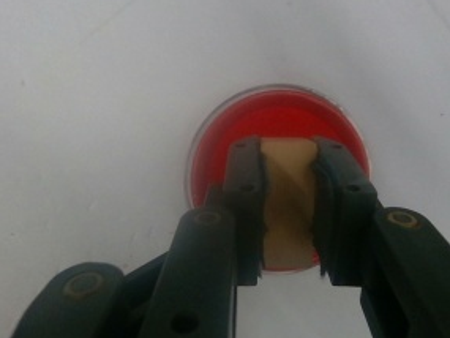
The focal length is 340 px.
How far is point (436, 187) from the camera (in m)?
0.17
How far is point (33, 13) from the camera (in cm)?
13.9
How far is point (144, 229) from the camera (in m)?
0.15
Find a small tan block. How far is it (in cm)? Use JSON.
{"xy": [289, 196], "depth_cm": 10.0}
